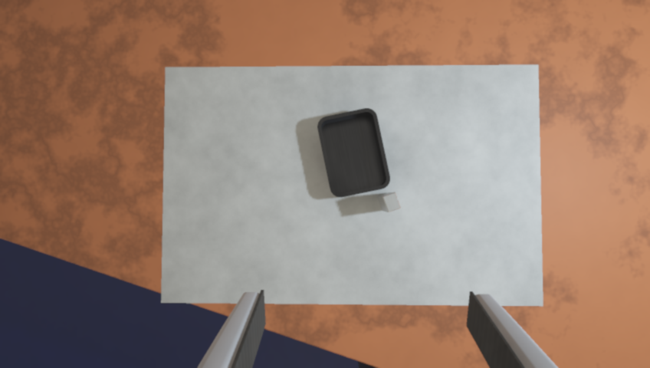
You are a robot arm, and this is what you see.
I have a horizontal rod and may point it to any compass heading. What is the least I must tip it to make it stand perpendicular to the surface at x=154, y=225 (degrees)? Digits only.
90
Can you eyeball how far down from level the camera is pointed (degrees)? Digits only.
88
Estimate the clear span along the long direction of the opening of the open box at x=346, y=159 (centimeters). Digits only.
8.8
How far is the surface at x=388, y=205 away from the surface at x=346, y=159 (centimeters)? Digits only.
8.4
